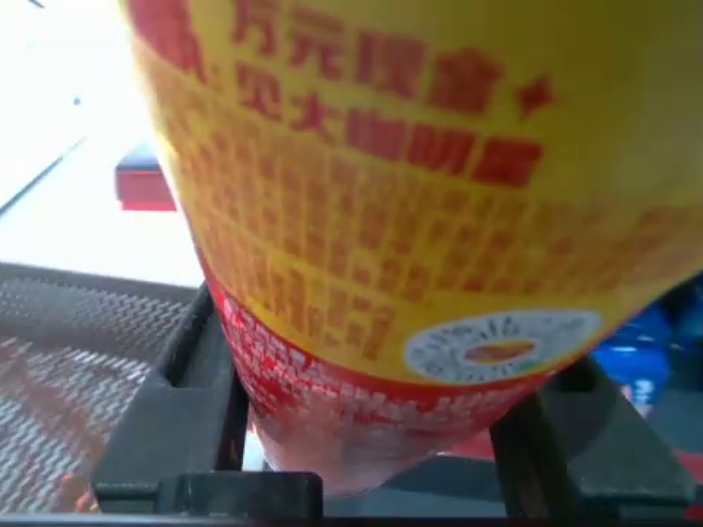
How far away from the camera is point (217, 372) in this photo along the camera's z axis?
0.278ft

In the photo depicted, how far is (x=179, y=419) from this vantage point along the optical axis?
0.251ft

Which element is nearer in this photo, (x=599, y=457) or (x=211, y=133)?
(x=211, y=133)

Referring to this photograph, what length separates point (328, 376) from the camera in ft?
0.205

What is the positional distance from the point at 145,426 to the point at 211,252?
0.038 meters

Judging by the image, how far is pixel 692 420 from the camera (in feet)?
2.430

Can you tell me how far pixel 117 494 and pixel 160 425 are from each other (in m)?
0.012

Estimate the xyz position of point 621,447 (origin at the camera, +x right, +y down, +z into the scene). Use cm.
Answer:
(4.2, 2.9, 7.6)

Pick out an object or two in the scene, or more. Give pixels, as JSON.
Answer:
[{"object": "yellow-and-red canister", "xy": [440, 220]}]

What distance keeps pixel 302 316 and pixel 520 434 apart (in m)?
0.056

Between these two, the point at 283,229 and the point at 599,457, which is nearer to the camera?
the point at 283,229

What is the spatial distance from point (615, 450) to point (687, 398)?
853mm

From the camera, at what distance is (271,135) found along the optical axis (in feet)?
0.126

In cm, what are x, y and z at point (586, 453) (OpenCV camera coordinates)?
(3.6, 2.9, 7.5)

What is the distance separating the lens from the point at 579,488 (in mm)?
70

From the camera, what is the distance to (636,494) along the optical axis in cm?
6.9

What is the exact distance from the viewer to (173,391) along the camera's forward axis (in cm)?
8.1
